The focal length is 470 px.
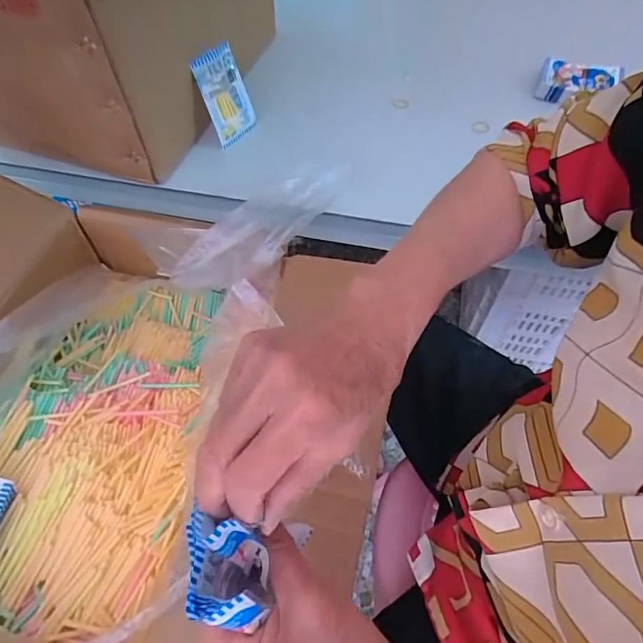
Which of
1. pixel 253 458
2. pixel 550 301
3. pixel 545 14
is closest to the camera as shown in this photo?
pixel 253 458

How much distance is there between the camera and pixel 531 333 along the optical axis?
1.051 m

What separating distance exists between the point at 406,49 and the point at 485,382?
1.078m

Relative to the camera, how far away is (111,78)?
1.528 ft

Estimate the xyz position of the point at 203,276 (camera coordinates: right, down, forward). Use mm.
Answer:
(-132, -51, 534)

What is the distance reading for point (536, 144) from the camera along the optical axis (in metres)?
0.331

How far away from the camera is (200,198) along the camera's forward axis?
617 millimetres

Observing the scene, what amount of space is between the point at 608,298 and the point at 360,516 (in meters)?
0.222

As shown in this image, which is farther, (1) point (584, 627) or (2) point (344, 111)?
(2) point (344, 111)

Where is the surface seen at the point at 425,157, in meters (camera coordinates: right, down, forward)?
(0.356, -0.563, 1.634)

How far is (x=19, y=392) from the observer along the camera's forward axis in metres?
0.475

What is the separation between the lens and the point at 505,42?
4.515 feet

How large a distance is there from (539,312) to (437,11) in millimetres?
838

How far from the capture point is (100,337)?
571mm

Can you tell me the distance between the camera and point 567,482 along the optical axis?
0.249 metres

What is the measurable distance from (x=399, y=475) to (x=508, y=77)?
4.553ft

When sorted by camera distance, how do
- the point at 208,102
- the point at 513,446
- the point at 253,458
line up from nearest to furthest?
the point at 253,458
the point at 513,446
the point at 208,102

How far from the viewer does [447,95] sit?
58.36 inches

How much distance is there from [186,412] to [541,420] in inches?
12.47

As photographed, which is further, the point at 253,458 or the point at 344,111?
the point at 344,111

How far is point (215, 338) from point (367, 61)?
3.575 feet

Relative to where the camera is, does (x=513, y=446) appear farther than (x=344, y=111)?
No

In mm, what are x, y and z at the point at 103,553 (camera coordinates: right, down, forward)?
(-173, 184, 378)
